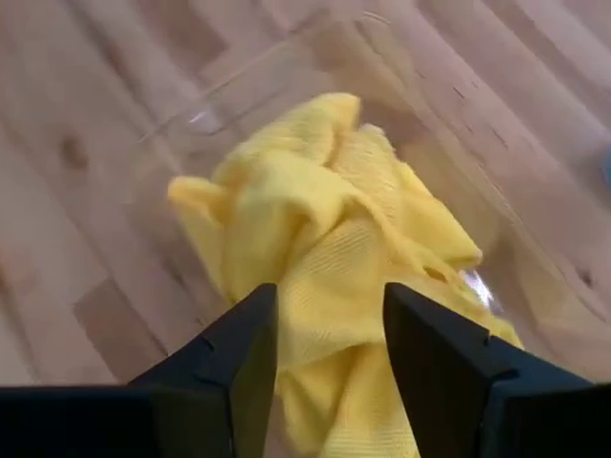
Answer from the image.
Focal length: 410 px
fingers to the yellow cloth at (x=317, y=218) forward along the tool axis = 83 millimeters
